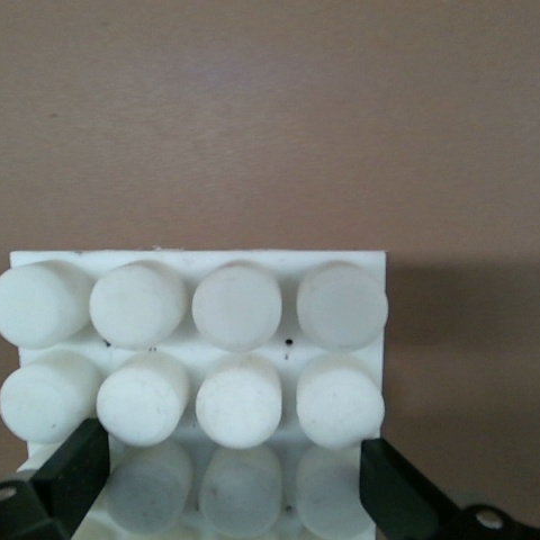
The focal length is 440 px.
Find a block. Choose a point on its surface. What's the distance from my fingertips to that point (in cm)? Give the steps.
Where the fingertips would meet: pixel (243, 430), depth ≈ 16.4 cm
Block: pixel (227, 366), depth ≈ 13.0 cm
Forward = object depth - fingertip depth = 13.0 - 16.4 = -3.4 cm
Right of the fingertips ≈ -0.2 cm
Down from the fingertips ≈ -3.2 cm
Straight-line distance = √(forward² + right² + down²) = √((-3.4)² + (-0.2)² + (-3.2)²) = 4.7 cm
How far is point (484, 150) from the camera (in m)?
0.139
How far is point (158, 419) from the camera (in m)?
0.128
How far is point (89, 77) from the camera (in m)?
0.147
